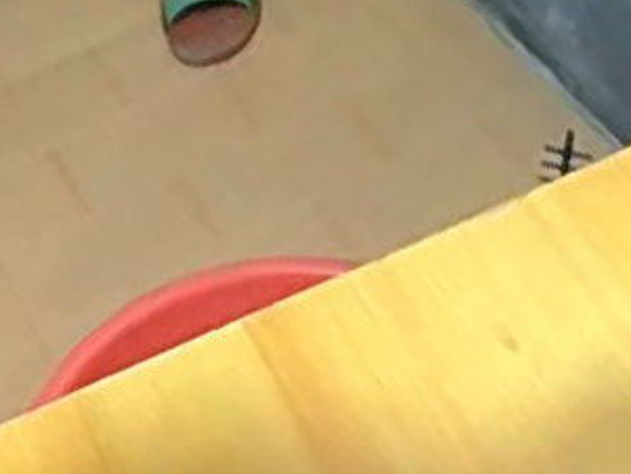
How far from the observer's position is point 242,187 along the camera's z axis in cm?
103.9

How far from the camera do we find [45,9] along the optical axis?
114.9 centimetres

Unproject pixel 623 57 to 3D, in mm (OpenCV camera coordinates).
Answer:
(242, -142, 988)

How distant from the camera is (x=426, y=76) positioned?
42.20 inches

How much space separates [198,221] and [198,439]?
26.94 inches

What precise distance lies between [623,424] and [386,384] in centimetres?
6.5

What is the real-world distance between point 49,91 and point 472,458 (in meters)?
0.83

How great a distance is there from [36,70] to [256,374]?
32.10 inches

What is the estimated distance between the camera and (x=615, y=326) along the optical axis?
0.37m

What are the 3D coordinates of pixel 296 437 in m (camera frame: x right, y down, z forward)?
(-0.006, 0.056, 0.355)

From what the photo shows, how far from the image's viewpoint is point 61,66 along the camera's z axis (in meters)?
1.12

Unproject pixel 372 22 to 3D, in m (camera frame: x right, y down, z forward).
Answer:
(0.051, -0.192, 1.100)

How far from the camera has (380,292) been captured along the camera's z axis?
1.266ft

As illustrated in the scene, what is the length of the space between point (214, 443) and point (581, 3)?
73.8 centimetres

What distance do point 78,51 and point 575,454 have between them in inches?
33.74

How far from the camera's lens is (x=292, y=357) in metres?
0.37

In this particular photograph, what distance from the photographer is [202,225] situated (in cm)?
103.0

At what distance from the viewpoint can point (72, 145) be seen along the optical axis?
1.06 m
